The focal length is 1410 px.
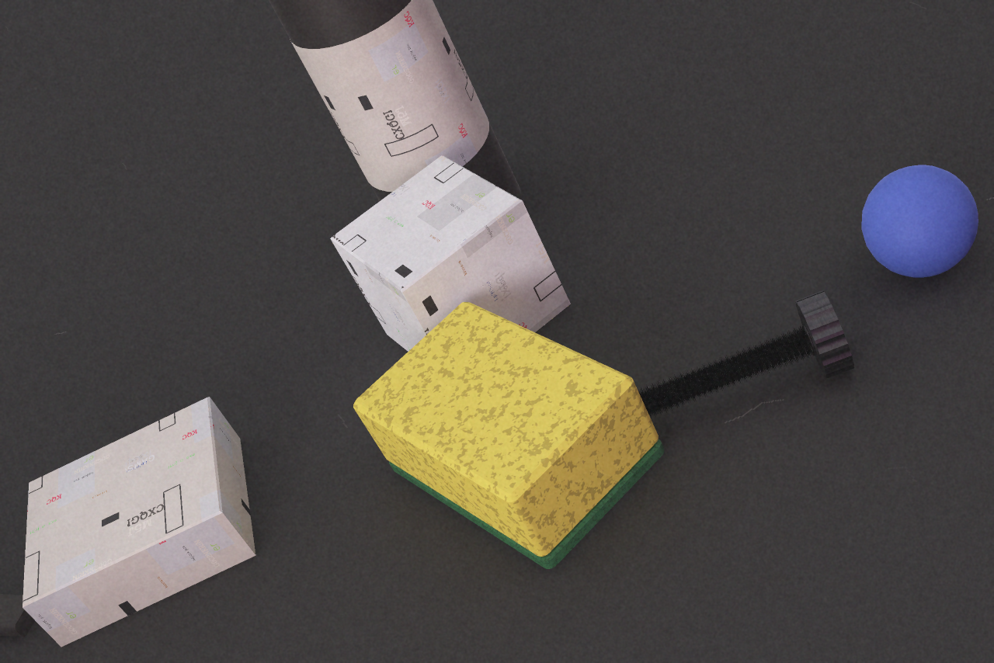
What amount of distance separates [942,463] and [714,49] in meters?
0.288

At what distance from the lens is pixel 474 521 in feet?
1.648

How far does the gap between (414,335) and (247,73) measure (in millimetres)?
349

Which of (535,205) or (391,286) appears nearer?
(391,286)

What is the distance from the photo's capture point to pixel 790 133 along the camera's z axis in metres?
0.601

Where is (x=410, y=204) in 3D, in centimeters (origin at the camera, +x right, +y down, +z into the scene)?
(-3.5, -5.1, 56.5)

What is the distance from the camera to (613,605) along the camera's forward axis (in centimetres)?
45.5

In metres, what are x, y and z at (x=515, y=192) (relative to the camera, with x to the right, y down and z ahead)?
(0.008, -0.062, 0.635)

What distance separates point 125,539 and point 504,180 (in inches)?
8.89

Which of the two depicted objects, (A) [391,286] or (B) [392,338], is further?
(B) [392,338]

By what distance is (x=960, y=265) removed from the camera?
1.663 ft

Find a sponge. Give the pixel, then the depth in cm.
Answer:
(512, 430), 47.4 cm

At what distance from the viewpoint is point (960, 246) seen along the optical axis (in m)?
0.487

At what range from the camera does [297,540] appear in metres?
0.533

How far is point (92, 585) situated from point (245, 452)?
8.7 centimetres

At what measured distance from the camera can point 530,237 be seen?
548mm

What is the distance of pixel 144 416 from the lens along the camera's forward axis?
63.0 cm

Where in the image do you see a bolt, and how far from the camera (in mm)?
[811,338], 482 mm
